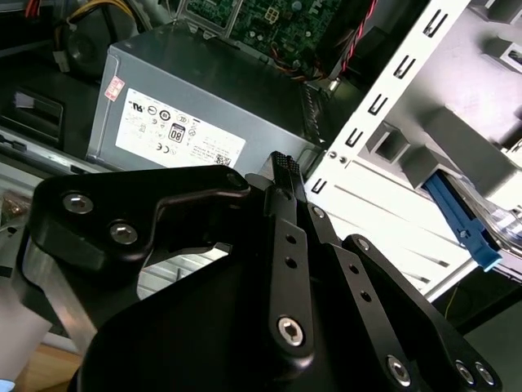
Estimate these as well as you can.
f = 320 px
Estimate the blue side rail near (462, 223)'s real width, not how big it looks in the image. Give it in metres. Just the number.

0.020

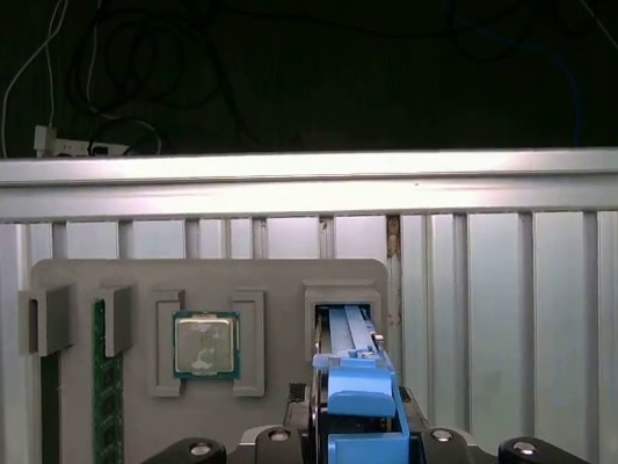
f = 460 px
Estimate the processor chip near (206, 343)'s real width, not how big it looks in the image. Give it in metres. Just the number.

0.037

